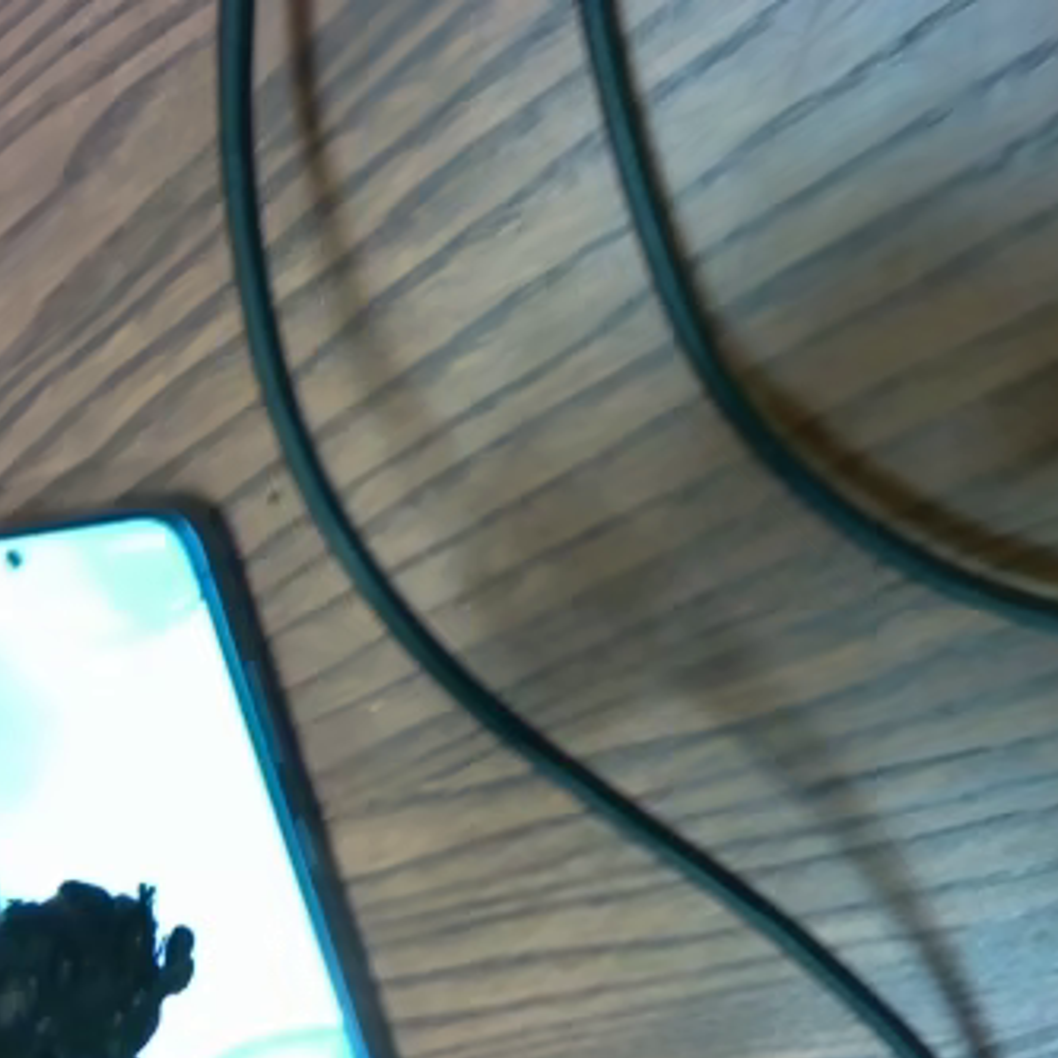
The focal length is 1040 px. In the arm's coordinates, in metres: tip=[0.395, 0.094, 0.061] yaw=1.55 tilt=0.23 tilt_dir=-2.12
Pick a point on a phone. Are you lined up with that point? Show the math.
Phone: at (71, 624)
Where the gripper would land: (757, 657)
Gap right in the image ≈ -0.118 m
Gap up in the image ≈ -0.001 m
Image right, in the arm's axes = (cos(yaw), sin(yaw)) = (cos(1.55), sin(1.55)) = (0.021, 1.000)
Image up, in the arm's axes = (-sin(yaw), cos(yaw)) = (-1.000, 0.021)
Move = gap right * image right + gap up * image up = -0.118 * (0.021, 1.000) + (-0.001) * (-1.000, 0.021) = (-0.001, -0.118) m
Target = tip + move = (0.395, 0.094) + (-0.001, -0.118) = (0.394, -0.024) m
Distance to move = sqrt((-0.001)^2 + (-0.118)^2) = 0.118 m
Lined up (within 0.02 m)? 0.118 >= 0.02, so no
